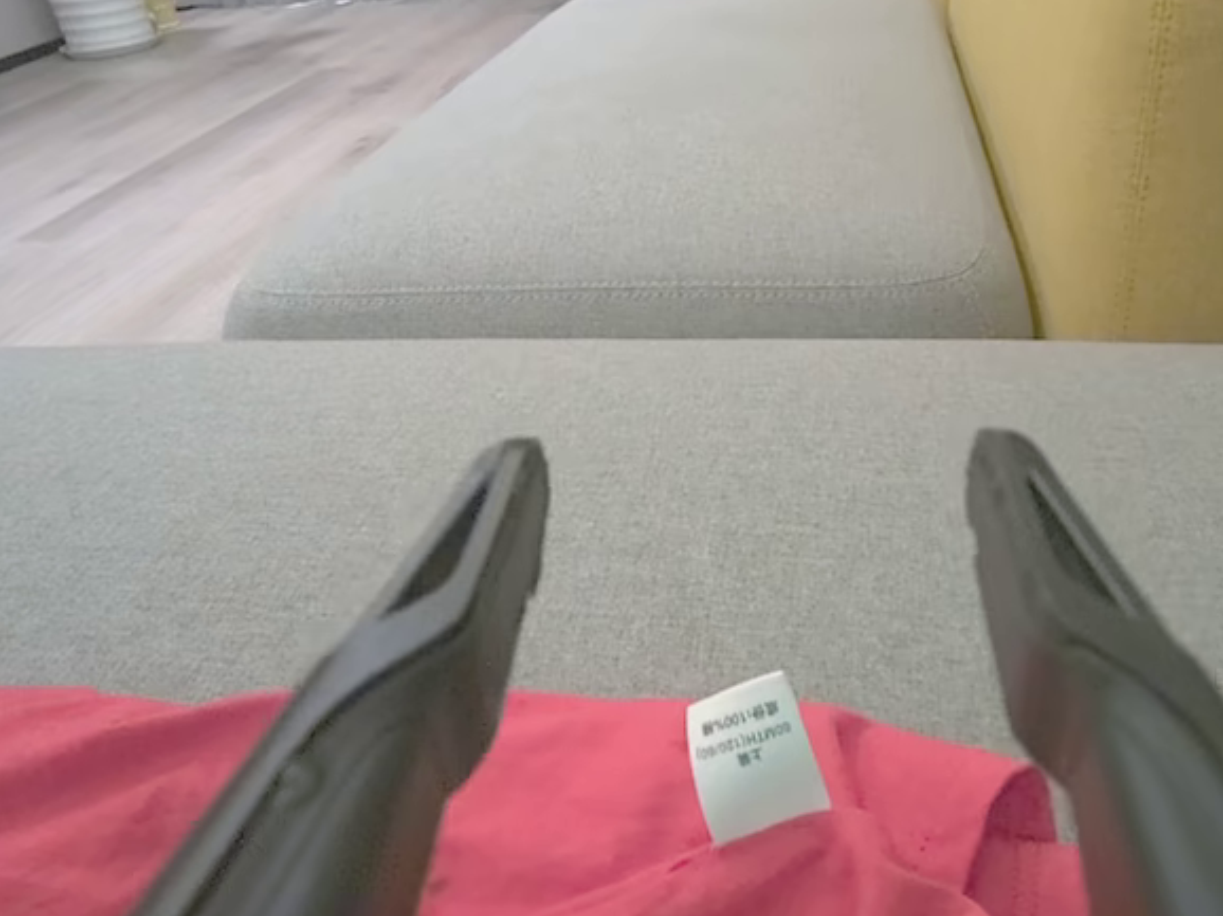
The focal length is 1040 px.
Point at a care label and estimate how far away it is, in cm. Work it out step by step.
Pixel: (745, 730)
Opposite edges: (728, 691), (773, 824)
Apparent span = √((773 − 728)² + (824 − 691)²) = 140 px
True span ≈ 3.0 cm
Distance = focal length × true span ÷ apparent span = 1040 × 3.0 ÷ 140 = 22.3 cm
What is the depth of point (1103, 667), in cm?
7.8
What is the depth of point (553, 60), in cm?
109.5
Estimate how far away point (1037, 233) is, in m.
0.714
